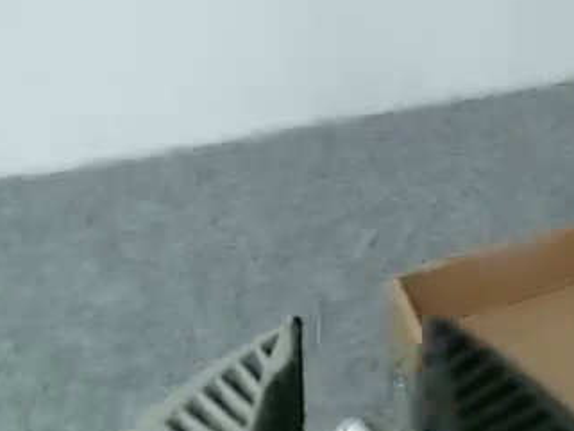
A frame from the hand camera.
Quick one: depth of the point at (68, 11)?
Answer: 483 mm.
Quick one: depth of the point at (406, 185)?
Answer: 499 mm.
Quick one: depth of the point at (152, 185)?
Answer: 536 mm.
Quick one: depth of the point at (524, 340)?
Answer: 395 mm.
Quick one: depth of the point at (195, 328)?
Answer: 453 mm.
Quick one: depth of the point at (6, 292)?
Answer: 494 mm.
